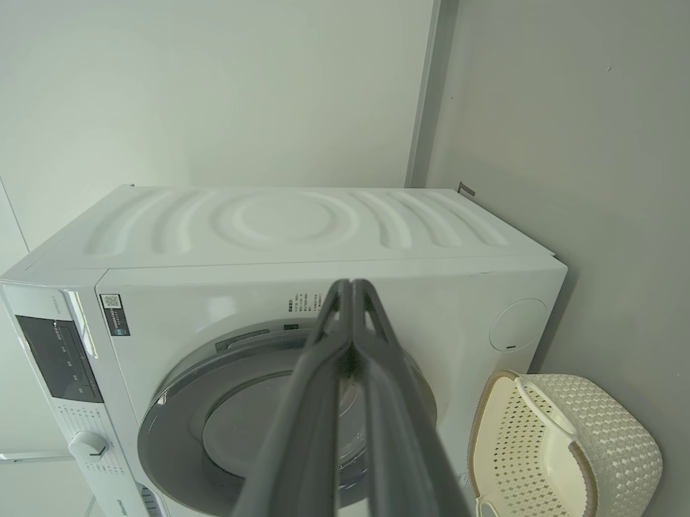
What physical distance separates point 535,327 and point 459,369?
140 mm

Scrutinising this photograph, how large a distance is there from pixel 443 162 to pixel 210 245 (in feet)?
2.44

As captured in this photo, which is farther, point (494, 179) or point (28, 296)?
point (494, 179)

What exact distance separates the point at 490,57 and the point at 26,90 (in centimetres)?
104.7

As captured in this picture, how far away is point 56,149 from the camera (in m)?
0.85

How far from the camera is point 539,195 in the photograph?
65.9 cm

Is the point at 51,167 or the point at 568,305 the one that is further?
the point at 51,167

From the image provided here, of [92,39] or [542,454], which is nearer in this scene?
[542,454]

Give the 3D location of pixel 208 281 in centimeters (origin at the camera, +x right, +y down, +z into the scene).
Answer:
(-17.2, 2.9, 44.4)

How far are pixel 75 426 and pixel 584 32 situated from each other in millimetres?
992

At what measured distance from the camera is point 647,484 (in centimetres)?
40.7

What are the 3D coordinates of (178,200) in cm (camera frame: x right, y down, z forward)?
(-32.3, -11.2, 69.1)

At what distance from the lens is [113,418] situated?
501mm

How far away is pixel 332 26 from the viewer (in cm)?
87.2

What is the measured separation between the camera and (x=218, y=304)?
456 mm

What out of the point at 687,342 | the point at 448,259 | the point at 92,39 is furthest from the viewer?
the point at 92,39

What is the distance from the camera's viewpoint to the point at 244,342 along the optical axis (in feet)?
1.52

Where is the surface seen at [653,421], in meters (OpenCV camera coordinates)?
(0.388, 0.205, 0.425)

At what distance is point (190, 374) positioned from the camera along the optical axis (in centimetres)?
44.2

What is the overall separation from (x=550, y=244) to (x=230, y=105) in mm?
773

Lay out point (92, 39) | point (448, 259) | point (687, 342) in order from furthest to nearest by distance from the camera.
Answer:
1. point (92, 39)
2. point (448, 259)
3. point (687, 342)

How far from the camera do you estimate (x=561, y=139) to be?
616 millimetres

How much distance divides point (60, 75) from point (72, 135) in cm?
12.7
